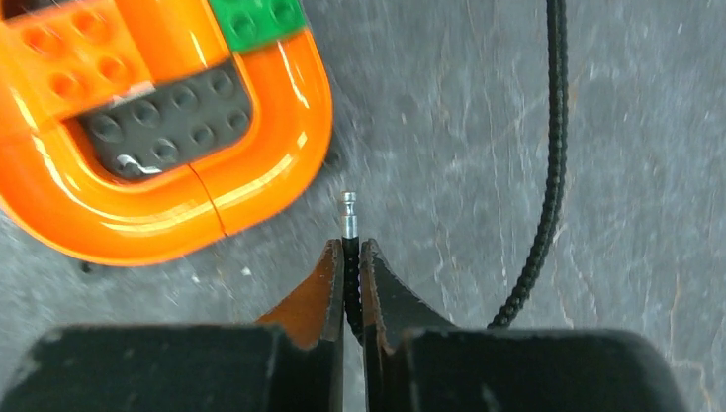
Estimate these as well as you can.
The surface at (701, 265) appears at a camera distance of 31.7 cm.
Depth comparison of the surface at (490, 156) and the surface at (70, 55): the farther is the surface at (490, 156).
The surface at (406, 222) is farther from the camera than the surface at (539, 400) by 20.0 cm.
